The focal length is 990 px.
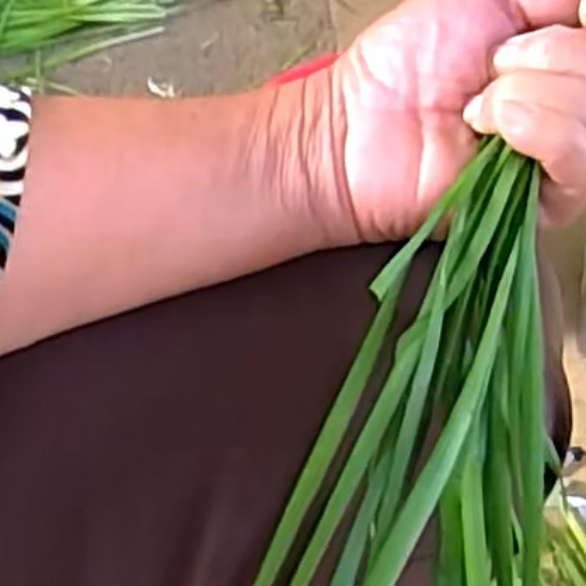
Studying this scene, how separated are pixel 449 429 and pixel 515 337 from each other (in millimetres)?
36

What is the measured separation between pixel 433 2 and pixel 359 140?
5.1 centimetres

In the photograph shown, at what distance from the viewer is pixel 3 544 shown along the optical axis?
305 millimetres

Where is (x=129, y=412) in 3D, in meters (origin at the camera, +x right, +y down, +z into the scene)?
(-0.051, 0.037, 0.311)

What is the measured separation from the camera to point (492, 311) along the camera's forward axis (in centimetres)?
26.8

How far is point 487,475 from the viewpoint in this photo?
0.840ft

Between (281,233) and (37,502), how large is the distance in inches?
4.39

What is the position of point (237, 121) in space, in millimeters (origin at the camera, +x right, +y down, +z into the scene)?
(-17, -53, 312)

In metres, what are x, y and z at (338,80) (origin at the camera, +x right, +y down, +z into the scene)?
(0.015, -0.068, 0.319)

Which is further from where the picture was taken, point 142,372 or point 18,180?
point 142,372

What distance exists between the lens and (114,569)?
315mm

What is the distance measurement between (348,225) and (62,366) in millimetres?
98

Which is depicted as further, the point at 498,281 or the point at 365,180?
the point at 365,180

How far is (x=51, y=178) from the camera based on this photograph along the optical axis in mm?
282

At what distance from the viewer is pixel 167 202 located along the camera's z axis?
0.292 m

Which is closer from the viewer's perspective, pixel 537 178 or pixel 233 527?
pixel 537 178

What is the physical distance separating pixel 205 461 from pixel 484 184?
0.407 ft

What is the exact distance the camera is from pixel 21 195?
0.278 meters

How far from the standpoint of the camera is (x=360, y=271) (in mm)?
323

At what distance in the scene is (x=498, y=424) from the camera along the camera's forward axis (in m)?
0.260

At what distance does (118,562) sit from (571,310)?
0.671 meters
